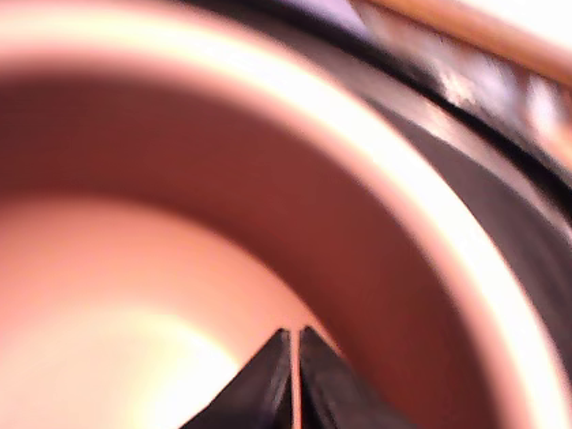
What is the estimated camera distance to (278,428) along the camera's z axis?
10.3 centimetres

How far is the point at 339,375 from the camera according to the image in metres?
0.107

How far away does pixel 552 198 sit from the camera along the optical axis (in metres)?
0.147

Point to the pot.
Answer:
(101, 288)

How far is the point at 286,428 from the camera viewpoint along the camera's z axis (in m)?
0.114

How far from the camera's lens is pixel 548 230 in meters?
0.144

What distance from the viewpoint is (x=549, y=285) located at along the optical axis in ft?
0.461

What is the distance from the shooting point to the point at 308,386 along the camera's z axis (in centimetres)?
10.9
